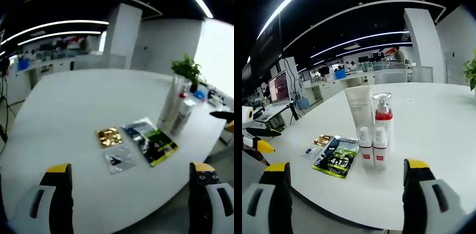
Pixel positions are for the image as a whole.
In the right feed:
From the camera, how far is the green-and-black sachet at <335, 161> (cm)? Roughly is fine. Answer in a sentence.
Its depth is about 27 cm.
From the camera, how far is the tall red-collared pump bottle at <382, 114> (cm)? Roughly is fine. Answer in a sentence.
Its depth is about 21 cm.
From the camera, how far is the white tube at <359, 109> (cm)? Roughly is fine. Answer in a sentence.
Its depth is about 22 cm.
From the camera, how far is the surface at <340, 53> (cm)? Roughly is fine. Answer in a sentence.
Its depth is about 472 cm.
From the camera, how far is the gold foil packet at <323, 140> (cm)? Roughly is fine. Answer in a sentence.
Its depth is about 37 cm.
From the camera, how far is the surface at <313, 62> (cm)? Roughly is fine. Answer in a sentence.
Its depth is about 454 cm.
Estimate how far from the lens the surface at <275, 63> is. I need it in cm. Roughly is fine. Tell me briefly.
Depth: 41 cm.
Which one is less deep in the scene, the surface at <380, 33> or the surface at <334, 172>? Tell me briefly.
the surface at <334, 172>
